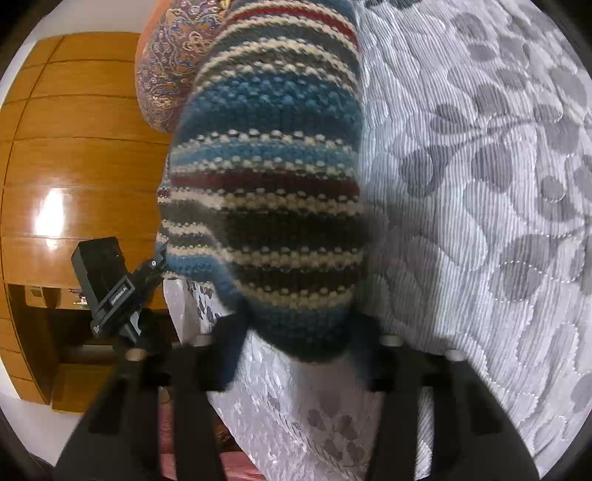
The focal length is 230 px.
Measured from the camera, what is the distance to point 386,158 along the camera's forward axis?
107 mm

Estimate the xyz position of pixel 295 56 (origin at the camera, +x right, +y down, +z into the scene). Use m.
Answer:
(-0.001, -0.072, 0.066)

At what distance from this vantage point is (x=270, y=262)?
87mm

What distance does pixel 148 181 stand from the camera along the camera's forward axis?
1.448 meters

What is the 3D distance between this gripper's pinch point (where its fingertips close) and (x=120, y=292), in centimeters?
17.7

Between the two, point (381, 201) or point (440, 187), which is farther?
point (381, 201)

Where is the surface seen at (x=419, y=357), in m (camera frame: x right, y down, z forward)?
(0.045, 0.042, 0.067)

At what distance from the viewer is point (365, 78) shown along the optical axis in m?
0.113

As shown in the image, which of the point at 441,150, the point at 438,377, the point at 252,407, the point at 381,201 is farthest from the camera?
the point at 252,407

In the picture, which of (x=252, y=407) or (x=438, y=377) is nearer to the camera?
(x=438, y=377)

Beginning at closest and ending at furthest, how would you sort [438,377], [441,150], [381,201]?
[438,377]
[441,150]
[381,201]

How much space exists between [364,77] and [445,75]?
0.056m

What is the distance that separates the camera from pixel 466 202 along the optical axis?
0.247 ft

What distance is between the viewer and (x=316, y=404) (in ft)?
0.449

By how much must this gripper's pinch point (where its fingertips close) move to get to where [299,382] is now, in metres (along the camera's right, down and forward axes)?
(0.001, 0.070, 0.022)

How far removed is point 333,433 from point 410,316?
0.365 feet

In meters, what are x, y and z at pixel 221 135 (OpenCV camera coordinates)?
(-0.029, -0.042, 0.078)

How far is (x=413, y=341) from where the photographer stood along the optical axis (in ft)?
0.298

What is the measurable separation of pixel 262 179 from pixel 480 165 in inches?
3.61

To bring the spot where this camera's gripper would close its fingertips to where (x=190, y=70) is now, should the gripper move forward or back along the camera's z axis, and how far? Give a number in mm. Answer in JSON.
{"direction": "forward", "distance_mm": 255}

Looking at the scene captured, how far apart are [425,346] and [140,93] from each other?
84.1 centimetres

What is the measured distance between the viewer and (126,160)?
1301 mm

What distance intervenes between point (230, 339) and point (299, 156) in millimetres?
74

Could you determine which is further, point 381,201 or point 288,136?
point 381,201

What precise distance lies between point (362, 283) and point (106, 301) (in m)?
0.231

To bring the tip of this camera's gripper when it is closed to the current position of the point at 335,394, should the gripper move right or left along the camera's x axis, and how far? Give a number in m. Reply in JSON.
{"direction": "right", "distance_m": 0.024}

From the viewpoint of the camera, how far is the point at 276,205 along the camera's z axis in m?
0.082
